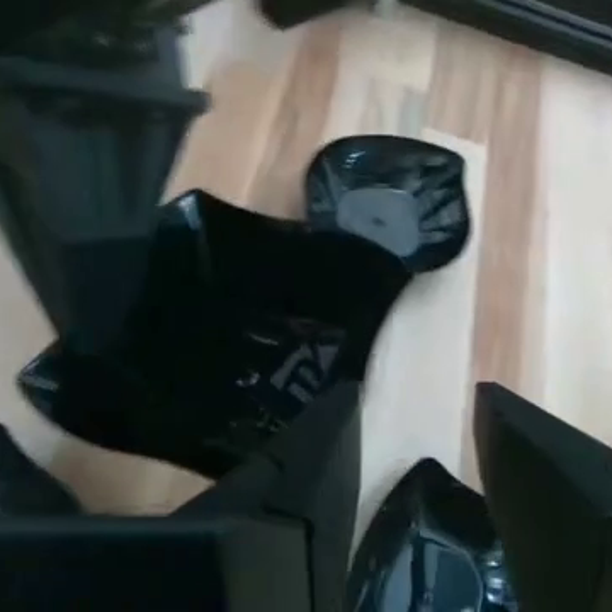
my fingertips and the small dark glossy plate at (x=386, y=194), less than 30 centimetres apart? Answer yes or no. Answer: yes
